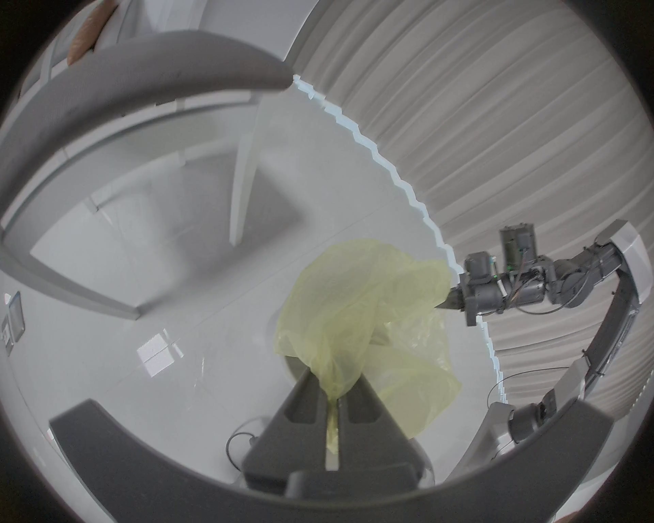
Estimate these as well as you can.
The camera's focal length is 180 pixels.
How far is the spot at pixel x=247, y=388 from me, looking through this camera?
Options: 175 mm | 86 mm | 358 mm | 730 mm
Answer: 358 mm
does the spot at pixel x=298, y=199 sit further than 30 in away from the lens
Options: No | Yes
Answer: No
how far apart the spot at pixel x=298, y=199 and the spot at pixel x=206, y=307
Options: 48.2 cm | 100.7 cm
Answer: 48.2 cm
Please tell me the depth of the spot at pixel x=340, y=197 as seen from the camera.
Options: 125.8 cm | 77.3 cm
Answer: 77.3 cm
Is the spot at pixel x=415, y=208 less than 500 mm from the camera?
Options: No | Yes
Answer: No
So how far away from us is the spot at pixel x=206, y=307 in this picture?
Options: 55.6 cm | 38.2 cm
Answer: 38.2 cm
